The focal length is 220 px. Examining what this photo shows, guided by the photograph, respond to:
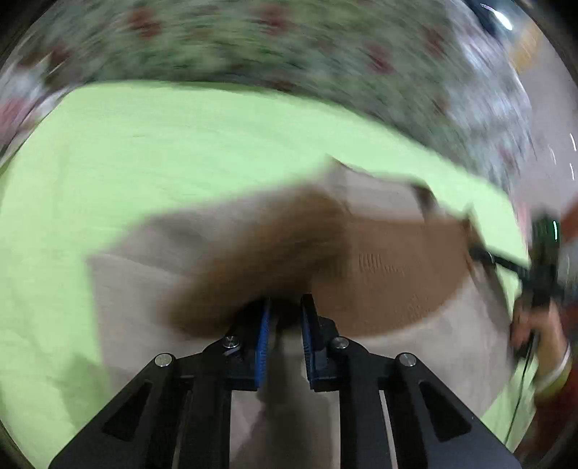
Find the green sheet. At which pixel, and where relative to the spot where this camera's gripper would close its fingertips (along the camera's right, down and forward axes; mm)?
[163,162], offset (-90, -94, 10)

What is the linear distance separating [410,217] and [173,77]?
0.300 meters

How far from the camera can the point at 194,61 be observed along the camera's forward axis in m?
0.162

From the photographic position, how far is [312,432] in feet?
0.308

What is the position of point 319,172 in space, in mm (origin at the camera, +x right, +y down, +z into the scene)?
(30, -63, 191)

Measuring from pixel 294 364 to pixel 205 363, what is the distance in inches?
2.47

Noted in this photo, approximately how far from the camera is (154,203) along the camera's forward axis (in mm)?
129

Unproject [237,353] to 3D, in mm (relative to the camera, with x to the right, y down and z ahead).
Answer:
(-17, 40, 73)

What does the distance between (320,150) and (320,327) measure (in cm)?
17.1

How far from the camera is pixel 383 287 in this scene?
158 mm

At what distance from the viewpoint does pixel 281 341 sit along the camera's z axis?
0.114 metres

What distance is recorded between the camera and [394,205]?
205 millimetres

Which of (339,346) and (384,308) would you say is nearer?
(339,346)

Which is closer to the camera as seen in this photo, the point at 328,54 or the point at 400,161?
the point at 328,54

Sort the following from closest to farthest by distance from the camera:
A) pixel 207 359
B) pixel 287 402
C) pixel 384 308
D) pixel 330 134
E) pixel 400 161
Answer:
pixel 207 359 < pixel 287 402 < pixel 384 308 < pixel 330 134 < pixel 400 161

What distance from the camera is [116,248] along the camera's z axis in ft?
0.358

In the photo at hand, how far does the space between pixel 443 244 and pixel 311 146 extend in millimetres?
190

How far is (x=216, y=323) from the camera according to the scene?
0.337 feet
